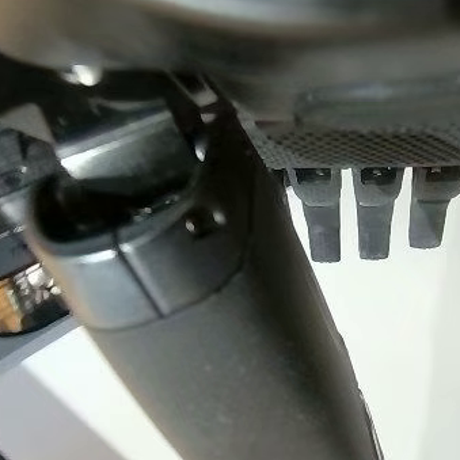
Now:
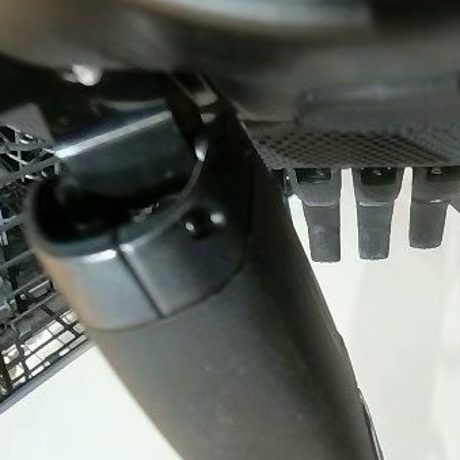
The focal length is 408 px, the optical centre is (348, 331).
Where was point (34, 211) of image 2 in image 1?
on the gripper
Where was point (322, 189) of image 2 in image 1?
on the gripper
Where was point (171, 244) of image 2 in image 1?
on the gripper
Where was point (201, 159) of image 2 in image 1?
on the gripper
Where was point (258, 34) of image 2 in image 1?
on the gripper
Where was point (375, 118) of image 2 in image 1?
on the gripper
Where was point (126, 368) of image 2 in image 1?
on the gripper
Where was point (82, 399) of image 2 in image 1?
hidden
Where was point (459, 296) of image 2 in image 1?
out of view
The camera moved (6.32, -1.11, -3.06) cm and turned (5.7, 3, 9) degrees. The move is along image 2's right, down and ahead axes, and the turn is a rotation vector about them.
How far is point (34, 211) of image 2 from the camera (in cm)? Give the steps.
Same point in image 1: it moves with the camera, so can't triangulate
Estimated depth ≈ 4.8 cm
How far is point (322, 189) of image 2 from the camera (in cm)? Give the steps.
Same point in image 1: it moves with the camera, so can't triangulate
Estimated depth ≈ 13.9 cm
